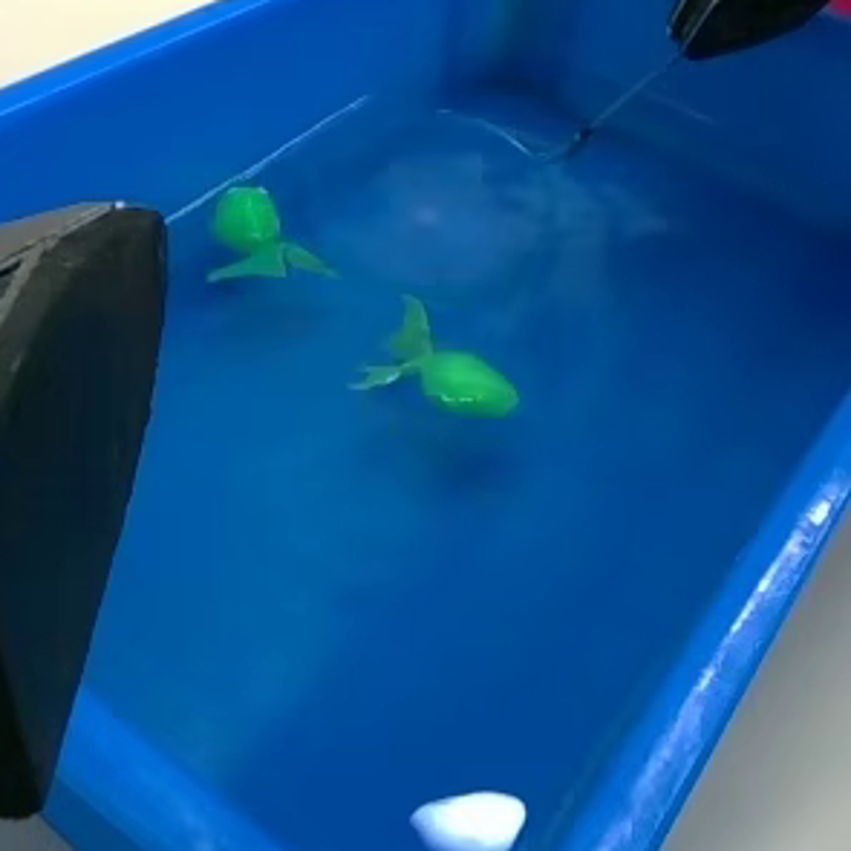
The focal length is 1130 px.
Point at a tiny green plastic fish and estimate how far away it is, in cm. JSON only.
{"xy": [246, 223], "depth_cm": 29.5}
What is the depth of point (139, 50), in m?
0.256
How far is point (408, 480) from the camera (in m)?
0.252
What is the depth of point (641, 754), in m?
0.150
